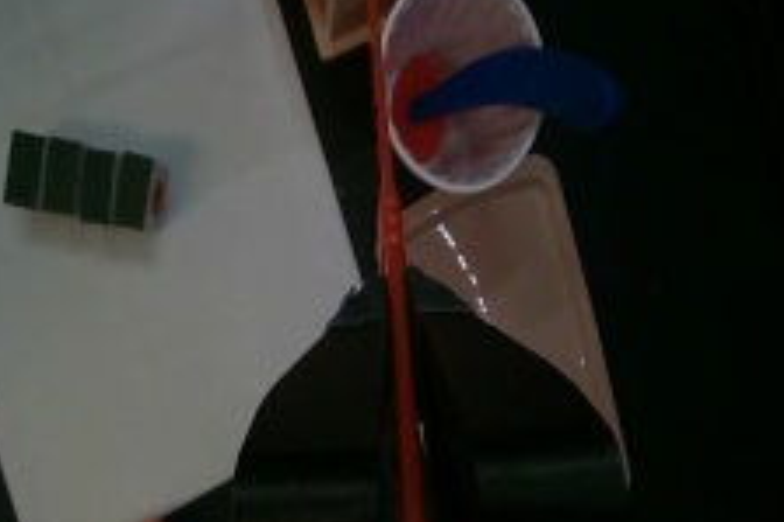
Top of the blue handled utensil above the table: 16 centimetres
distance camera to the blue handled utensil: 29 centimetres
